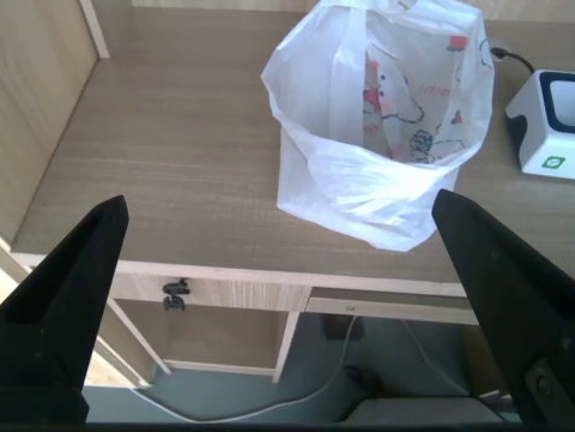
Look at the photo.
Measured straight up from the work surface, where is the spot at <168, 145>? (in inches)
0 inches.
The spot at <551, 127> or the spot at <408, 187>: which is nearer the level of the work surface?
The spot at <551, 127>.
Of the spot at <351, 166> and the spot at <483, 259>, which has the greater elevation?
The spot at <483, 259>.
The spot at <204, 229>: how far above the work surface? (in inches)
0 inches.
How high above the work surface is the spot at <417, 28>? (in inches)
3 inches.
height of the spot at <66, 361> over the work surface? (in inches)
10 inches.
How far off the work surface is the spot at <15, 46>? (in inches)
5 inches.
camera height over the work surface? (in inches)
14 inches.
